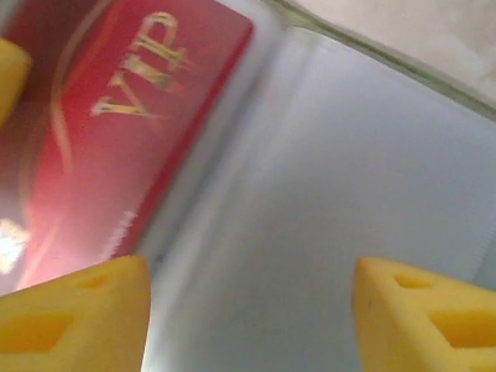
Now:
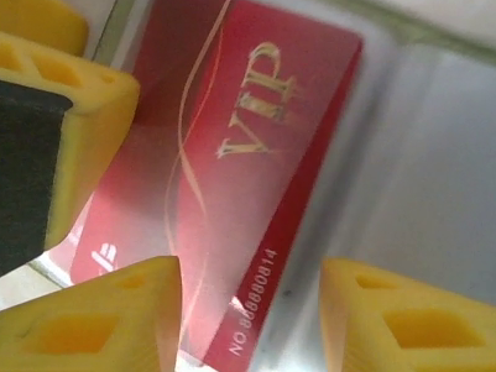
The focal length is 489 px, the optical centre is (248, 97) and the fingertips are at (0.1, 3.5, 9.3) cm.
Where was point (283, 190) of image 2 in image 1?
[157, 154]
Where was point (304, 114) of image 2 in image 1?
[189, 85]
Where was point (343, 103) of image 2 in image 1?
[228, 77]
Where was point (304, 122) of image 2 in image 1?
[188, 93]
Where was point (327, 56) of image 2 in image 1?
[219, 32]
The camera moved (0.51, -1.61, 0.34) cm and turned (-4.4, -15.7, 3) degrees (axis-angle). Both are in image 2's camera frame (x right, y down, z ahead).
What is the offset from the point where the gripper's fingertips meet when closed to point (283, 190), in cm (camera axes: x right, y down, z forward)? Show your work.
Match in image 1: (157, 154)
Lens distortion: small
With the camera's turn undone = (157, 154) rotated by (4.4, 15.7, -3) degrees = (294, 117)
Parallax in y = 117 - 190 = -73 px
Pixels from centre = 117 - 97 = 20 px
Depth = (focal length × move down - pixels from centre × move ahead) / parallax = (489 × (-1.61) - 20 × 0.34) / (-73) = (-787.29 - 6.8) / (-73) = -794.09 / (-73) = 10.9 cm
Right of the camera = (x - centre x) × depth / focal length = (283 - 248) × 10.9 / 489 = 0.8 cm
Down from the camera = (y - centre y) × depth / focal length = (190 - 97) × 10.9 / 489 = 2.1 cm
Offset = (right, down, depth) - fingertips = (0.8, 2.1, 10.9) - (0.1, 3.5, 9.3) = (0.7, -1.4, 1.6) cm
If I closed now, would that point be between the fingertips? no
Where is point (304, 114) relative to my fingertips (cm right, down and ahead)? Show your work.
Match in image 1: (189, 85)
Lens distortion: small
With the camera's turn undone = (189, 85) rotated by (4.4, 15.7, -3) degrees = (322, 47)
Parallax in y = 47 - 114 = -67 px
Pixels from centre = 47 - 97 = -50 px
Depth = (focal length × move down - pixels from centre × move ahead) / parallax = (489 × (-1.61) - (-50) × 0.34) / (-67) = (-787.29 - (-17)) / (-67) = -770.29 / (-67) = 11.5 cm
Right of the camera = (x - centre x) × depth / focal length = (304 - 248) × 11.5 / 489 = 1.3 cm
Down from the camera = (y - centre y) × depth / focal length = (114 - 97) × 11.5 / 489 = 0.4 cm
Offset = (right, down, depth) - fingertips = (1.3, 0.4, 11.5) - (0.1, 3.5, 9.3) = (1.2, -3.1, 2.2) cm
If I closed now, would that point be between the fingertips? no
